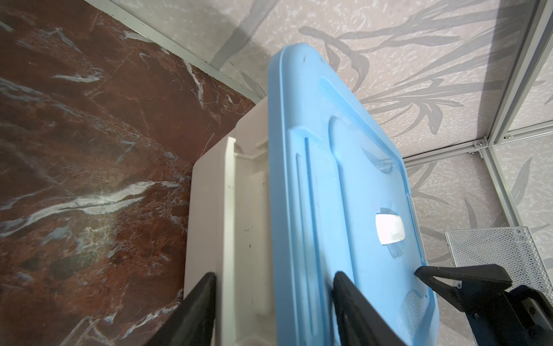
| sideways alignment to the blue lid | right by 1.8 inches |
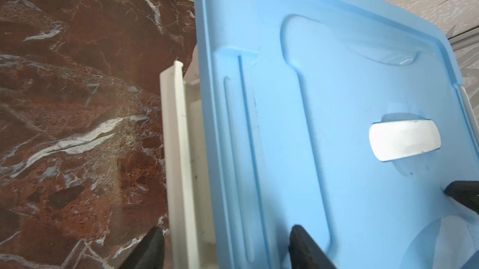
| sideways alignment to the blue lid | right by 2.4 inches |
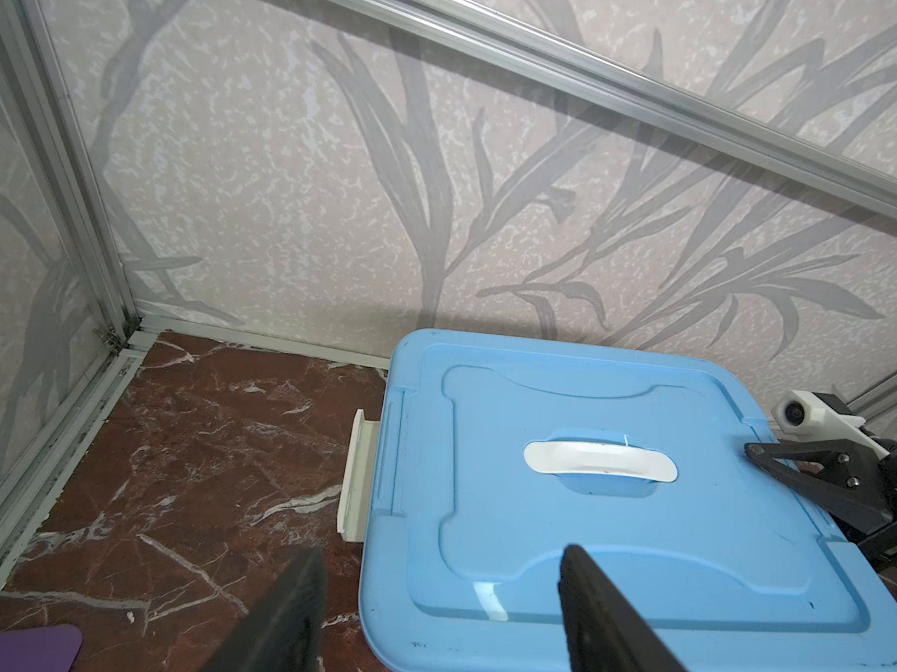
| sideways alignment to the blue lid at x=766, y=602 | right by 8.2 inches |
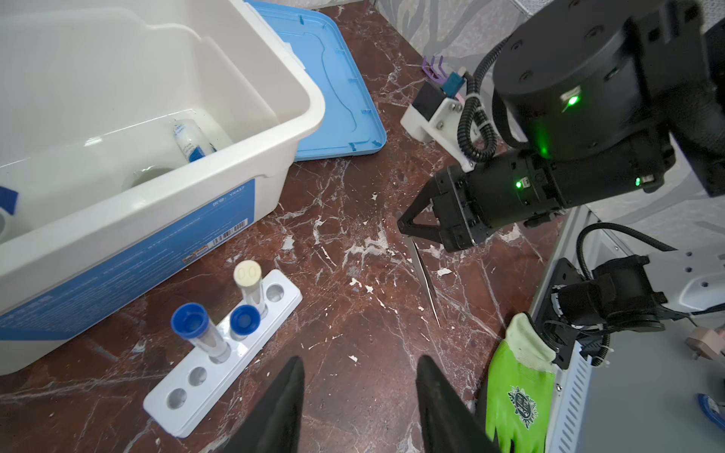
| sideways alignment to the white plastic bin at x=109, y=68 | left by 10.3 inches |
